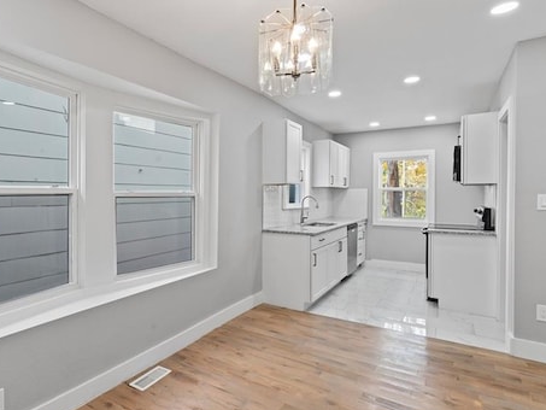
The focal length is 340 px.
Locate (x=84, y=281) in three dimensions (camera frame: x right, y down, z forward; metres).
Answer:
(-1.34, 0.54, 2.31)

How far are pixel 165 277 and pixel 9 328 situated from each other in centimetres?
133

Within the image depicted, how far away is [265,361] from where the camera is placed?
2846 millimetres

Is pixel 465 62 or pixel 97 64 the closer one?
pixel 97 64

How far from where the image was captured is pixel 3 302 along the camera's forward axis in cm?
186

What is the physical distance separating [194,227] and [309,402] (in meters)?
1.86

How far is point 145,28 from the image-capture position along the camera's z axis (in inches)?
95.4

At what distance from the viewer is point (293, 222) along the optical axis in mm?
5366

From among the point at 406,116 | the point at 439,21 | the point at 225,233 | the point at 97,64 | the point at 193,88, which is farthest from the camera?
the point at 406,116

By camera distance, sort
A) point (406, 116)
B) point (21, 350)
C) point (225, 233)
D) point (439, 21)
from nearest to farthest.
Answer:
point (21, 350)
point (439, 21)
point (225, 233)
point (406, 116)

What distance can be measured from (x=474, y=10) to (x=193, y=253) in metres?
2.97

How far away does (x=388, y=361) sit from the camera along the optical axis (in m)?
2.97

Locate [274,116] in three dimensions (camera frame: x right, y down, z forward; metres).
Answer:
(-0.01, -1.19, 4.63)

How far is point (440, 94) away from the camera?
14.7ft

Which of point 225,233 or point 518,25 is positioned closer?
point 518,25

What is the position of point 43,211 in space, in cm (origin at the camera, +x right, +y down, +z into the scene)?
(-151, 4, 210)

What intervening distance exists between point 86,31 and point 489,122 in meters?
4.01

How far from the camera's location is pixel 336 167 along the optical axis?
20.4 ft

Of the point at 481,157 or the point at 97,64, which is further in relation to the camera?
the point at 481,157

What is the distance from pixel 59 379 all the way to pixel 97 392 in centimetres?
32

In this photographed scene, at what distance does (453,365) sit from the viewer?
116 inches

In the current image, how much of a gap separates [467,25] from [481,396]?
2595 millimetres

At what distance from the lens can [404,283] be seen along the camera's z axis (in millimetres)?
5559
